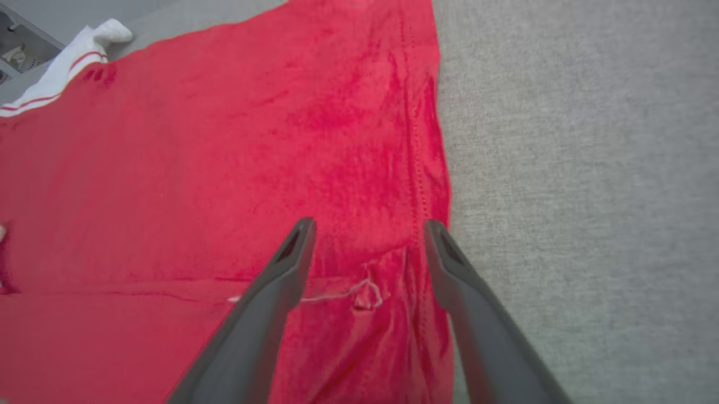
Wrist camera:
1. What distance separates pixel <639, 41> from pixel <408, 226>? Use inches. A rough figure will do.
About 6 inches.
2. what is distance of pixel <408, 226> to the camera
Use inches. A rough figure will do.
About 5 inches.
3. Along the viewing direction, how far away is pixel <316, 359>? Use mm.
About 111 millimetres.
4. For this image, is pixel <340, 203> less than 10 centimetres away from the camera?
No.
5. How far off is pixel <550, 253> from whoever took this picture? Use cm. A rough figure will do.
About 10 centimetres.
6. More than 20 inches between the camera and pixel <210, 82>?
No.
